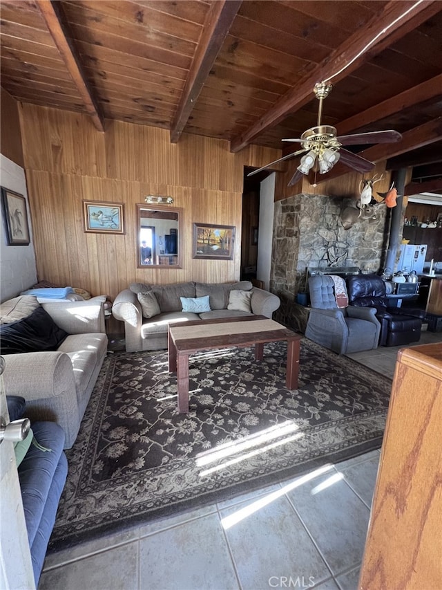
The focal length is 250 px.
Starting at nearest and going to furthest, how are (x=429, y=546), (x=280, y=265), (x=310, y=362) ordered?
(x=429, y=546) → (x=310, y=362) → (x=280, y=265)

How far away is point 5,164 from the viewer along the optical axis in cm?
267

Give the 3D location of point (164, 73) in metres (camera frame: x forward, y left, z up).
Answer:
(2.39, 0.54, 2.14)

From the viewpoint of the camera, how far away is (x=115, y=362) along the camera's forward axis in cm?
286

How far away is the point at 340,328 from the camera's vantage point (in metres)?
3.16

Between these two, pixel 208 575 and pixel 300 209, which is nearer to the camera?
pixel 208 575

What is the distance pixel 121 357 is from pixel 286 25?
3409 mm

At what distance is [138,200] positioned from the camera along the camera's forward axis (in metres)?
3.71

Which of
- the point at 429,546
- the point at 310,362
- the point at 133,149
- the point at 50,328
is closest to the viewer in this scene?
the point at 429,546

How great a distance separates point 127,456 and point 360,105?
4089 mm

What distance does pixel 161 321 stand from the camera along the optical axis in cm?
318

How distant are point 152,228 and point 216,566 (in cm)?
370

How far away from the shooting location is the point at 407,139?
3027 millimetres

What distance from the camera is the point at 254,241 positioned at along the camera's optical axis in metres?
6.26

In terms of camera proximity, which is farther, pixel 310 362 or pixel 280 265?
pixel 280 265

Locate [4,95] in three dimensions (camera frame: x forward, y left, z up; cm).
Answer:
(275, 241, 221)

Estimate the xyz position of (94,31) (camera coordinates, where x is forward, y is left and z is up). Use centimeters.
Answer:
(192, 98, 204)

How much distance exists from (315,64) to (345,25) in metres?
0.41

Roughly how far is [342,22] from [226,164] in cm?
248

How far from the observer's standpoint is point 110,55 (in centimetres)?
216

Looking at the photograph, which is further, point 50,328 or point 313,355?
point 313,355

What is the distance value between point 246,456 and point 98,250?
3.29m

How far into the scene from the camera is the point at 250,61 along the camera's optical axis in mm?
2182
